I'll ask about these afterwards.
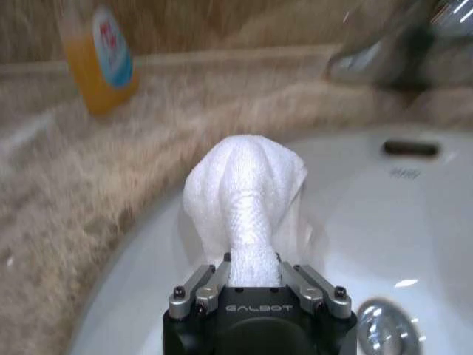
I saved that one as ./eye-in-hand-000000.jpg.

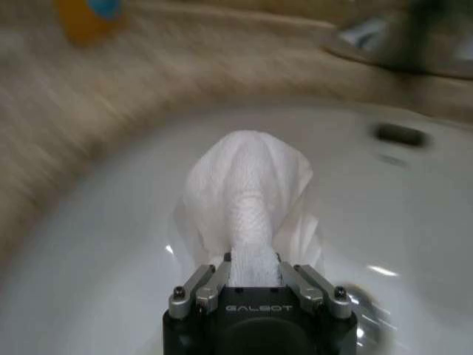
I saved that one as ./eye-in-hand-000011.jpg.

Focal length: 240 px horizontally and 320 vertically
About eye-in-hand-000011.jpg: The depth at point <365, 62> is 0.227 m.
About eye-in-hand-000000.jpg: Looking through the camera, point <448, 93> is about 0.209 m away.
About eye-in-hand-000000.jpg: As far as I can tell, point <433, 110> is 0.211 m from the camera.
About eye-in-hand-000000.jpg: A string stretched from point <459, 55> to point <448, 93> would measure 0.023 m.
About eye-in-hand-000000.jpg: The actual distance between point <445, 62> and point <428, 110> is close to 0.030 m.
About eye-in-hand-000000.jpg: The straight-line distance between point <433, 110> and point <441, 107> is 0.007 m.
